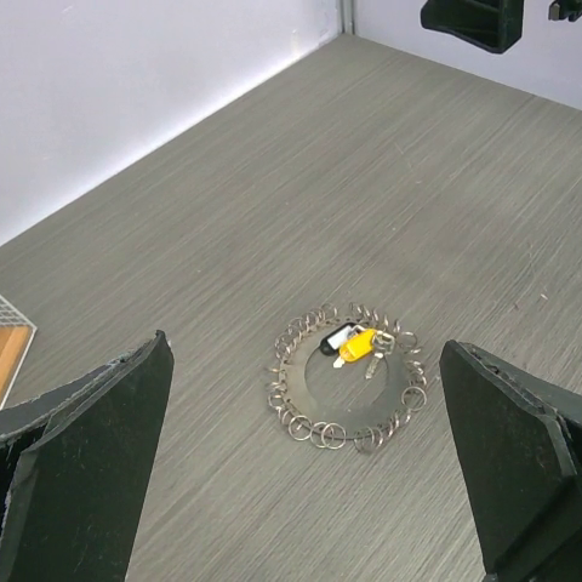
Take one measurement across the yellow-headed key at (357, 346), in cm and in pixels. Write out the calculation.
Physical size ≈ 4.9 cm
Endpoints: (336, 361), (374, 336)
Apparent size = sqrt((374 - 336)^2 + (361 - 336)^2) = 45 px
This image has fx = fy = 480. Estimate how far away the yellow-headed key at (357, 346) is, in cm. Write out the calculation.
Depth = focal length * physical size / apparent size = 480 * 4.9 / 45 = 52.3 cm
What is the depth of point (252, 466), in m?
0.44
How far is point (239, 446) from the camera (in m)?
0.45
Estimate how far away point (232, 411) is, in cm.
47.3
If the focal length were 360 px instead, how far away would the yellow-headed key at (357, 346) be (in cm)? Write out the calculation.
Depth = focal length * physical size / apparent size = 360 * 4.9 / 45 = 39.2 cm
